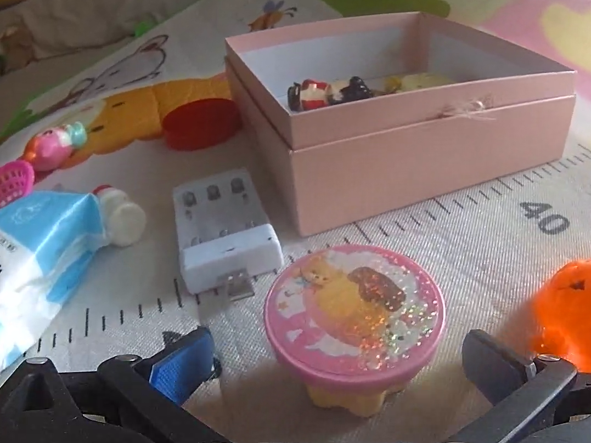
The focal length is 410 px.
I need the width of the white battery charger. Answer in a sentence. It's about 4.6 cm across.
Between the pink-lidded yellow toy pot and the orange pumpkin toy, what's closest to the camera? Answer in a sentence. I'd say the pink-lidded yellow toy pot.
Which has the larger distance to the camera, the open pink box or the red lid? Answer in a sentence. The red lid is the farther one.
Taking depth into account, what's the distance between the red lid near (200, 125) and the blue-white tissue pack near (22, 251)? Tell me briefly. Close to 17.7 cm.
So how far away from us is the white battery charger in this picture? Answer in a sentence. It's about 20.2 cm away.
